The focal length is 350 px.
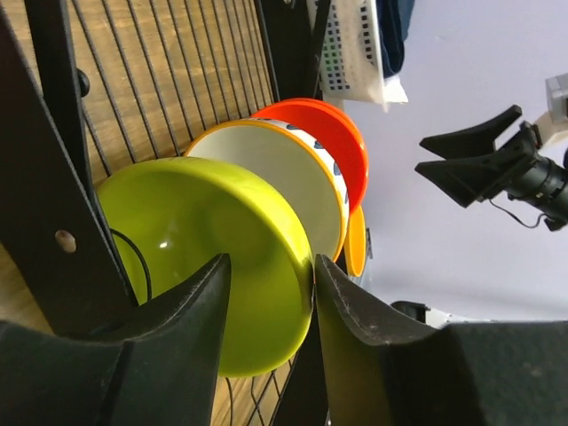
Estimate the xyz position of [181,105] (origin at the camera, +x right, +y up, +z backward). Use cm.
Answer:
(-7.3, 7.8, -24.2)

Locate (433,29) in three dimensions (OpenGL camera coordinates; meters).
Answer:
(0.294, 0.374, -0.686)

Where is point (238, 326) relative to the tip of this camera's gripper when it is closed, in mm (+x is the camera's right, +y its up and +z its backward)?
(-18, -36, -25)

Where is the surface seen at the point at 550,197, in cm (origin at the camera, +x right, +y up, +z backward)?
(32.6, 2.4, -42.4)

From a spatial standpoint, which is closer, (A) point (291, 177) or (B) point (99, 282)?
(B) point (99, 282)

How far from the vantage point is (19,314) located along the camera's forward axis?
14.5cm

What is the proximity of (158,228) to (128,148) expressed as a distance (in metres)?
0.06

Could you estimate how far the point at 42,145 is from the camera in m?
0.10

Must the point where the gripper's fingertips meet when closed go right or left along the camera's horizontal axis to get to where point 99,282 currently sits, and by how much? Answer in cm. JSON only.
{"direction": "left", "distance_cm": 6.1}

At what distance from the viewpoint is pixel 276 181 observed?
0.20 metres

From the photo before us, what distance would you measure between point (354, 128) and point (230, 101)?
0.10 metres

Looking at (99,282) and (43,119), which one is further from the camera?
(99,282)

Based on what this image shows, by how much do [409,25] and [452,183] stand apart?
1.416 feet

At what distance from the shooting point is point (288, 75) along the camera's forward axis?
1.108 ft

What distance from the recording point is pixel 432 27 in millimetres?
684

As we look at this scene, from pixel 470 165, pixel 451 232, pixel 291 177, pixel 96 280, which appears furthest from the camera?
pixel 451 232

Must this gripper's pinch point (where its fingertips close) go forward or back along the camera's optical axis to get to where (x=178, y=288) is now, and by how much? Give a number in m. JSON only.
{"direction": "back", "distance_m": 0.047}

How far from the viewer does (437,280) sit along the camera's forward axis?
0.93 m

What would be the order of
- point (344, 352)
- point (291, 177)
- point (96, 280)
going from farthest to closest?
point (291, 177) → point (96, 280) → point (344, 352)

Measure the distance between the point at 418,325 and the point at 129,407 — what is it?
0.194 ft

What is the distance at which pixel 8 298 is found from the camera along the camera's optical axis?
5.57 inches

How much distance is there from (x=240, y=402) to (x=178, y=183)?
0.682 ft

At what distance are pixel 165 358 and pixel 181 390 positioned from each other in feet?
0.05

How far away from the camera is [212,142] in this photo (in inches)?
7.95

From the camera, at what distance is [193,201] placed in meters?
0.17

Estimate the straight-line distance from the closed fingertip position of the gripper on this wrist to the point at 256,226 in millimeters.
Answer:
28

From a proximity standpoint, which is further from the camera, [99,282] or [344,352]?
[99,282]
